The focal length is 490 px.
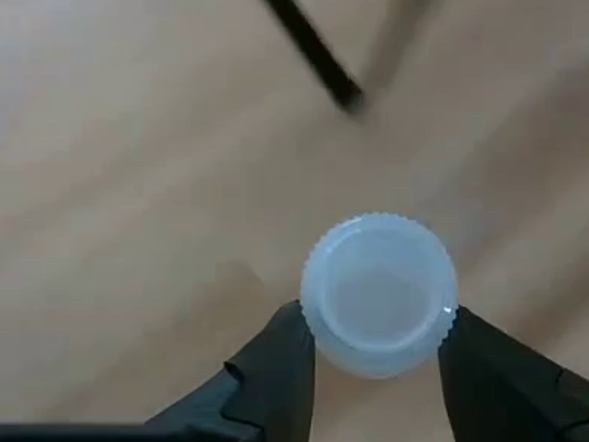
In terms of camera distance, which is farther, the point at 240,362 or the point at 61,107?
the point at 61,107

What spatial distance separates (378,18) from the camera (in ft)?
0.720

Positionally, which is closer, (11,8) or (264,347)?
(264,347)

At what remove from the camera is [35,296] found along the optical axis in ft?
0.607

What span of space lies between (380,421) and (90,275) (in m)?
0.129

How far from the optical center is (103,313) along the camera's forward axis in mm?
187

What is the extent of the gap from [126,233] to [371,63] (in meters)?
0.124

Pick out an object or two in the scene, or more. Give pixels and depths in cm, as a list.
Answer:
- small white-capped bottle (380,296): 9.3 cm

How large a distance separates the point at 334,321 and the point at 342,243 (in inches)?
0.59

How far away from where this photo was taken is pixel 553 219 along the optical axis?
0.707ft

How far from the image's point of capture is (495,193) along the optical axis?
0.213 metres

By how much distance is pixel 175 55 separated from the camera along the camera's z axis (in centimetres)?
20.3

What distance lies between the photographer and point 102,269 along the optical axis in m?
0.189

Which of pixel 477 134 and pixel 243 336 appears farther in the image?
pixel 477 134

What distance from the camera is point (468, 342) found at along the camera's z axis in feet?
0.271

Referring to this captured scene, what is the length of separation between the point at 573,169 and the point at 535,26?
71 mm

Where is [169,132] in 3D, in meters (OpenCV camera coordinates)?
(-0.048, -0.034, 0.199)

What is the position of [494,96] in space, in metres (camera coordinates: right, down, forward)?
(0.092, -0.057, 0.221)
